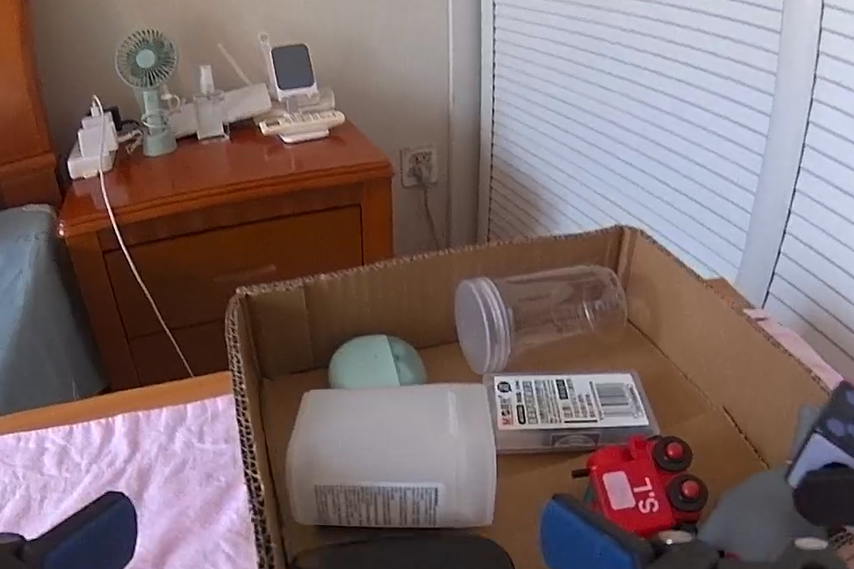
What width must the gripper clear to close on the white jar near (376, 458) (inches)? 3.2
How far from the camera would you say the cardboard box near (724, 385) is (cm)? 29.7
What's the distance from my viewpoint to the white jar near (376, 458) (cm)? 24.3
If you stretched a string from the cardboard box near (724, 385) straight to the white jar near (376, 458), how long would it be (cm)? 20.4
